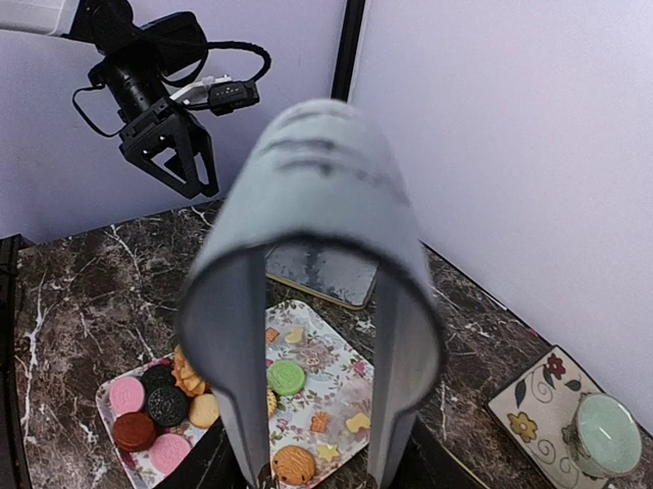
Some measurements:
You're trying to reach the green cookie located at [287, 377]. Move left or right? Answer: left
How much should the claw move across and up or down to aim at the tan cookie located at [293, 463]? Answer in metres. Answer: left 0.024 meters, down 0.233 meters
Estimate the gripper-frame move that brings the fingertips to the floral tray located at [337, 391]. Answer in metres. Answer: right 0.022 meters, down 0.229 meters, forward 0.208 meters
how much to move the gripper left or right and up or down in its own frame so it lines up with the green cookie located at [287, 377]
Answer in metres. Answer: left 0.035 meters, down 0.210 meters
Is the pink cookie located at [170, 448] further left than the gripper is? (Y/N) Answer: Y
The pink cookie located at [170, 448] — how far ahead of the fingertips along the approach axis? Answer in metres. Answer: about 0.107 meters
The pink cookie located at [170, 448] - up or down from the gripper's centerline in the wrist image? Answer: down
